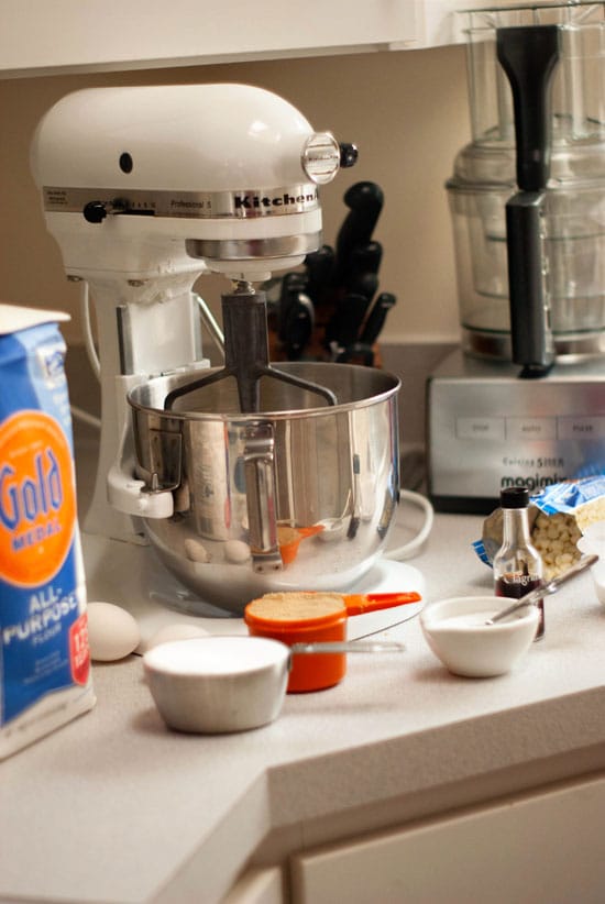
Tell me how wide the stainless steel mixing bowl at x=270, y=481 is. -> I'd estimate 0.6 ft.
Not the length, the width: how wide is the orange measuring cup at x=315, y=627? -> Around 0.2 ft across.
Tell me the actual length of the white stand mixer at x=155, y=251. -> 1.3 ft or so.
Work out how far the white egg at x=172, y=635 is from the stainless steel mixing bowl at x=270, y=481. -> Roughly 0.5 ft in a straight line.
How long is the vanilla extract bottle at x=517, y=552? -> It's 0.4 ft long.
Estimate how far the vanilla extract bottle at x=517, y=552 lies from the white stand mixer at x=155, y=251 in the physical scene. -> I'd say 1.2 ft.
